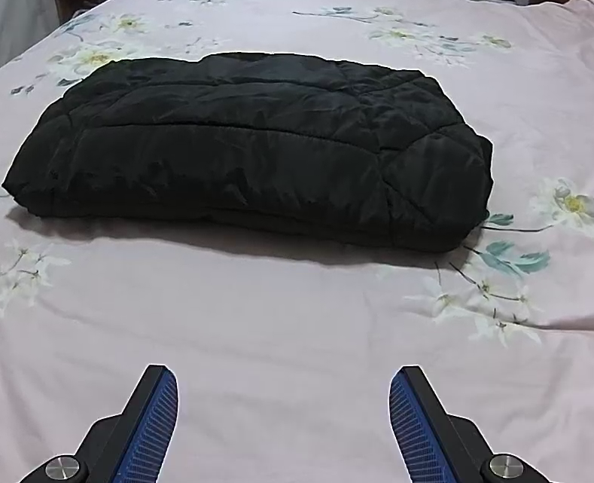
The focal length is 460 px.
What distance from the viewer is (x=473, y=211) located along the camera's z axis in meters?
0.399

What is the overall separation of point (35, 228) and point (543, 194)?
582 millimetres

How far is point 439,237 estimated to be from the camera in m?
0.399

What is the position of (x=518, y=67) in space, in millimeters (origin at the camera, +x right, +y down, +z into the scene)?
(429, -338, 779)

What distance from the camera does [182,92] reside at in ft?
1.469

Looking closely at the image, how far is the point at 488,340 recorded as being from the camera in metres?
0.357

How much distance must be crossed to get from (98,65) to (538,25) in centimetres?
105.4

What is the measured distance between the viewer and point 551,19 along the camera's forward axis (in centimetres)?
105.5

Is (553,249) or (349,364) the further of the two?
(553,249)

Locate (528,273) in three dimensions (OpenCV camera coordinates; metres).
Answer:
(0.227, 0.029, 0.413)

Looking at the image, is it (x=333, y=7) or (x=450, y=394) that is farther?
(x=333, y=7)

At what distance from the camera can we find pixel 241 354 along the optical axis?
34.7 centimetres

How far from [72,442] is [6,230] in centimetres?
27.6

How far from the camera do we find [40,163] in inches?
16.92

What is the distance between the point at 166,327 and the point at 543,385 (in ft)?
1.019

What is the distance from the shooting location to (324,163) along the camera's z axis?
0.402m

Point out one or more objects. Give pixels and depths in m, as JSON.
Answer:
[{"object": "wide bed", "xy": [284, 357], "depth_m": 0.346}]

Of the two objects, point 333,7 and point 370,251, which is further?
point 333,7
